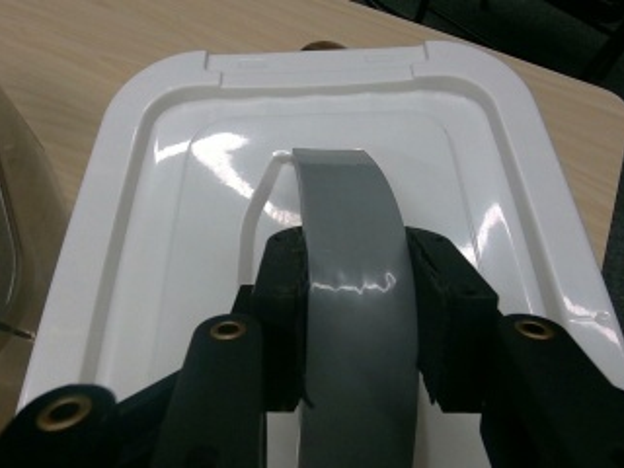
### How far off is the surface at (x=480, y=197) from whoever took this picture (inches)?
6 inches

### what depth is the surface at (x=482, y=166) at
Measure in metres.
0.16 metres

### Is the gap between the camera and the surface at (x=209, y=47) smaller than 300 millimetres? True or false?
false

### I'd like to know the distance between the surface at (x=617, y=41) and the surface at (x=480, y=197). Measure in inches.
39 inches

